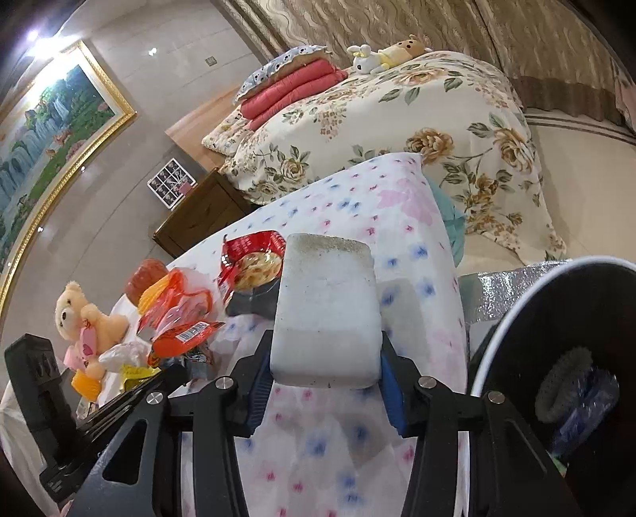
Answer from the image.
[request] Which one is less deep in the scene, the surface at (x=376, y=95) or the surface at (x=162, y=226)?
[a] the surface at (x=162, y=226) [b] the surface at (x=376, y=95)
[reply] [b] the surface at (x=376, y=95)
[request] Next, the distance between the surface at (x=289, y=271) and the surface at (x=266, y=223).
[a] 8 inches [b] 17 inches
[reply] [a] 8 inches
[request] In this image, is the surface at (x=266, y=223) over 23 inches away from the camera?
[a] Yes [b] No
[reply] [b] No
[request] Need depth of the surface at (x=289, y=271) from the camera.
[a] 2 inches [b] 5 inches [c] 10 inches [d] 21 inches
[reply] [b] 5 inches
[request] i need the depth for the surface at (x=201, y=179)
[a] 84 inches [b] 48 inches
[reply] [b] 48 inches
[request] please estimate depth for the surface at (x=330, y=270)
[a] 7 inches [b] 5 inches
[reply] [b] 5 inches
